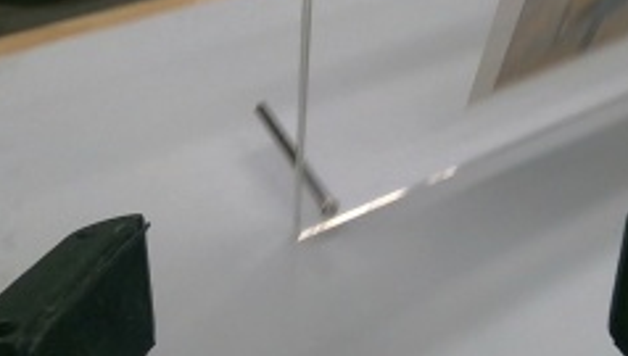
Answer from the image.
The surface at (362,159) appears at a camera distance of 29.1 centimeters.
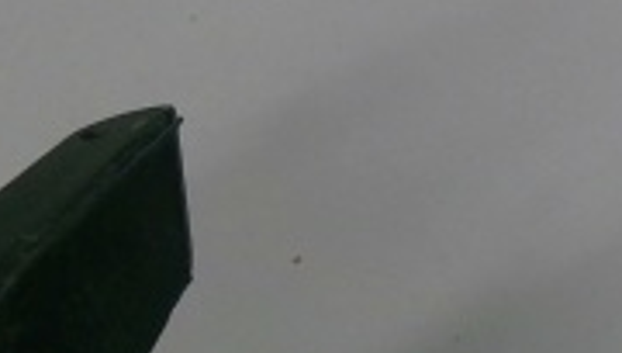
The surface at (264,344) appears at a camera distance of 15.3 centimeters.
